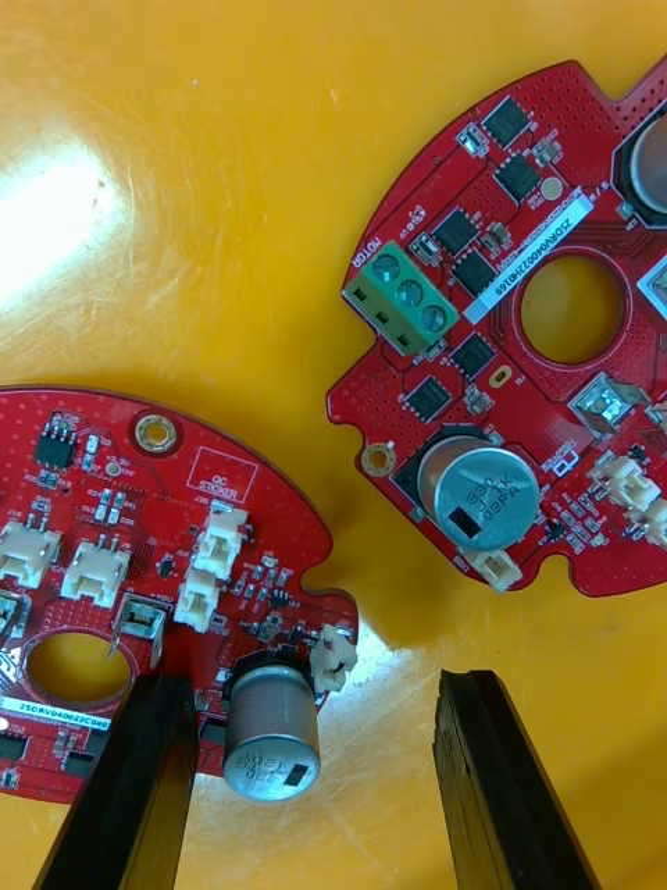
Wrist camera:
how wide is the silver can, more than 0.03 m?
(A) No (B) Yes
(A)

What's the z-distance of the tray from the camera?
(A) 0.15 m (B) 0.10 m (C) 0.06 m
(B)

